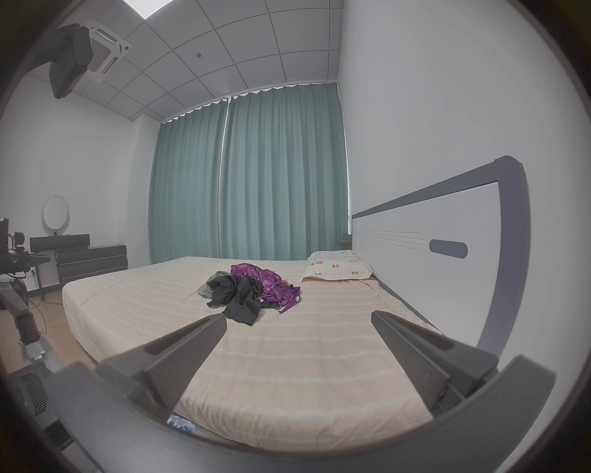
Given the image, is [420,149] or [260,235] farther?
[260,235]

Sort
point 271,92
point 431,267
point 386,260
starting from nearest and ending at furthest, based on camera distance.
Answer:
point 431,267 < point 386,260 < point 271,92

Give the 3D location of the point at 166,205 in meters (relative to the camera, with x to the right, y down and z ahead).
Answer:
(-2.145, -0.518, 2.180)

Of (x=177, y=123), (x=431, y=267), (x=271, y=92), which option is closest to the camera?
(x=431, y=267)

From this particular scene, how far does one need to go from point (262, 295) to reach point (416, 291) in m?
0.639

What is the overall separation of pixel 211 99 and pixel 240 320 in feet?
10.411

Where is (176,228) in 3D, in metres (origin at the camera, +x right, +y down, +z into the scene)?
(-1.875, -0.138, 2.167)

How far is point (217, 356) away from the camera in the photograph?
1.078 ft

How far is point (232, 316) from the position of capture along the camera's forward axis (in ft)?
1.724

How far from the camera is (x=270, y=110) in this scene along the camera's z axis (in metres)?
1.895

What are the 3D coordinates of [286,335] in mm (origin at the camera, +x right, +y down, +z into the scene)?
(-26, 303, 441)

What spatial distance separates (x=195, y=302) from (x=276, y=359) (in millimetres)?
494

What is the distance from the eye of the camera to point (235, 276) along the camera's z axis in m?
0.746

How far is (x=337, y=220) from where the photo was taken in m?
1.889

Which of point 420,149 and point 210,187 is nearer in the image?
point 420,149

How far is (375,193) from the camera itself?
36.29 inches

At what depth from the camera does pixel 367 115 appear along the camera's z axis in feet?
2.897

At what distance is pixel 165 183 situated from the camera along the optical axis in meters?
2.167

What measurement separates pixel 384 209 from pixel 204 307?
3.264 ft

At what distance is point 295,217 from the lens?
1931mm

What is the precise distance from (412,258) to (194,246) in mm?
2531

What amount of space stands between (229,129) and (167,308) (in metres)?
2.409

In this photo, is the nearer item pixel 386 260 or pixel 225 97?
pixel 386 260
